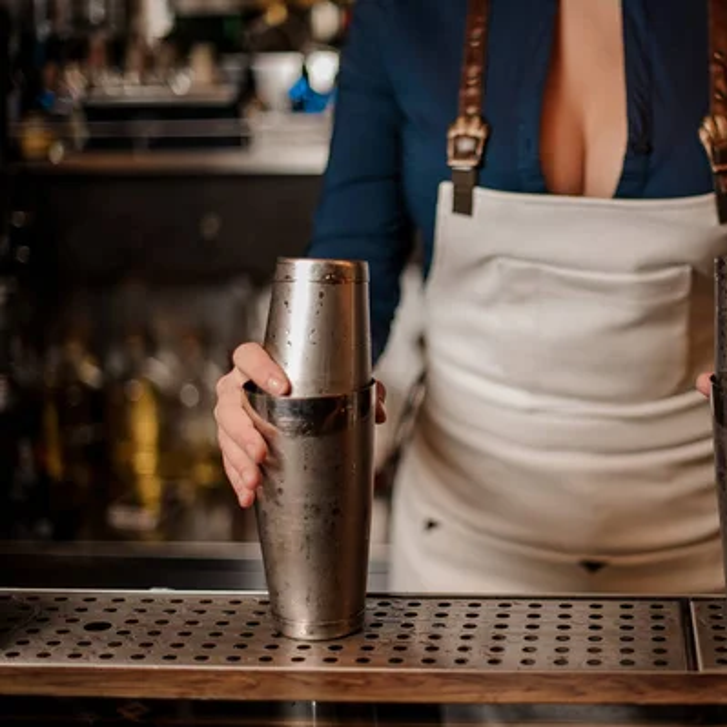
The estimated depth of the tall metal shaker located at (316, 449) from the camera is one hundred fifty centimetres.
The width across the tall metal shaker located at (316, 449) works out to eight centimetres.
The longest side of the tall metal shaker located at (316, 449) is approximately twenty-eight centimetres.
